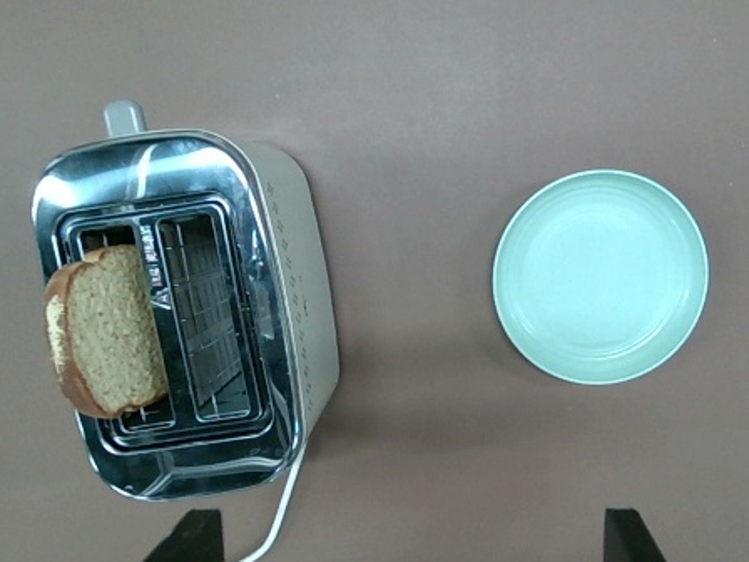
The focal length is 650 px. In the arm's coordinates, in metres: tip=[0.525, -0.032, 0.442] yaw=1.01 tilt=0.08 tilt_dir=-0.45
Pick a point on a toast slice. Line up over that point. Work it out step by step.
Toast slice: at (101, 320)
Where the gripper would land: (441, 265)
Gap right in the image ≈ -0.211 m
Gap up in the image ≈ 0.001 m
Image right, in the arm's axes = (cos(yaw), sin(yaw)) = (cos(1.01), sin(1.01)) = (0.532, 0.847)
Image up, in the arm's axes = (-sin(yaw), cos(yaw)) = (-0.847, 0.532)
Move = gap right · image right + gap up · image up = -0.211 · (0.532, 0.847) + 0.001 · (-0.847, 0.532) = (-0.113, -0.178) m
New position = tip + move = (0.525, -0.032) + (-0.113, -0.178) = (0.412, -0.210) m
Distance to move = √((-0.113)² + (-0.178)²) = 0.211 m
Lined up before the move (within 0.02 m)? 0.211 ≥ 0.02, so no
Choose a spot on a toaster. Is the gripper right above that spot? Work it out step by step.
Toaster: at (214, 213)
Where the gripper would land: (441, 265)
Gap right in the image ≈ -0.143 m
Gap up in the image ≈ 0.065 m
Image right, in the arm's axes = (cos(yaw), sin(yaw)) = (cos(1.01), sin(1.01)) = (0.532, 0.847)
Image up, in the arm's axes = (-sin(yaw), cos(yaw)) = (-0.847, 0.532)
Move = gap right · image right + gap up · image up = -0.143 · (0.532, 0.847) + 0.065 · (-0.847, 0.532) = (-0.131, -0.087) m
New position = tip + move = (0.525, -0.032) + (-0.131, -0.087) = (0.394, -0.119) m
Distance to move = √((-0.131)² + (-0.087)²) = 0.157 m
Lined up (within 0.02 m)? 0.157 ≥ 0.02, so no
